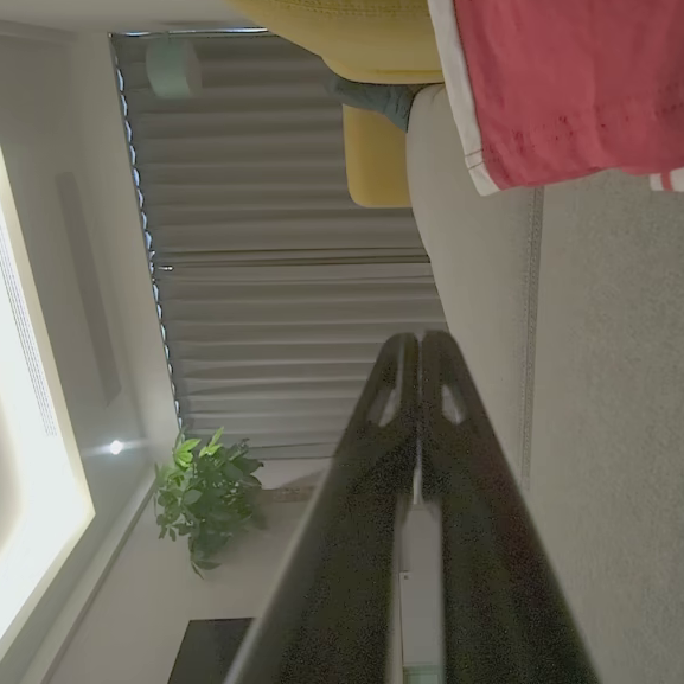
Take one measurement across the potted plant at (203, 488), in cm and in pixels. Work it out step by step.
Physical size ≈ 65.0 cm
Endpoints: (173, 454), (241, 531)
Size in pixels = sqrt((241 - 173)^2 + (531 - 454)^2) = 103 px
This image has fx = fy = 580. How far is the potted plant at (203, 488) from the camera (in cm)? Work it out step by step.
Distance from the camera = focal length * physical size / size in pixels = 580 * 65.0 / 103 = 366.0 cm
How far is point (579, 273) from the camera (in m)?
0.32
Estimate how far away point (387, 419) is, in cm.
8.3
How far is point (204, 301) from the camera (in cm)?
408.8
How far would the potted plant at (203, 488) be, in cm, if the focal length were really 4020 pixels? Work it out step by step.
Distance from the camera = focal length * physical size / size in pixels = 4020 * 65.0 / 103 = 2536.9 cm
